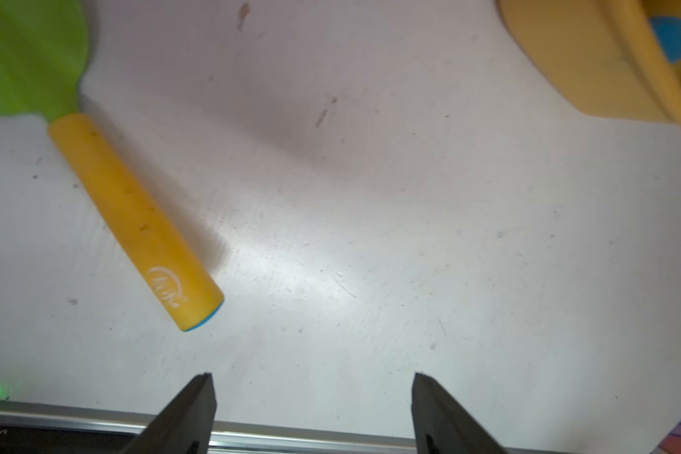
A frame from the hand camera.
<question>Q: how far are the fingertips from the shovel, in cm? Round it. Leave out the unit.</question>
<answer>10</answer>
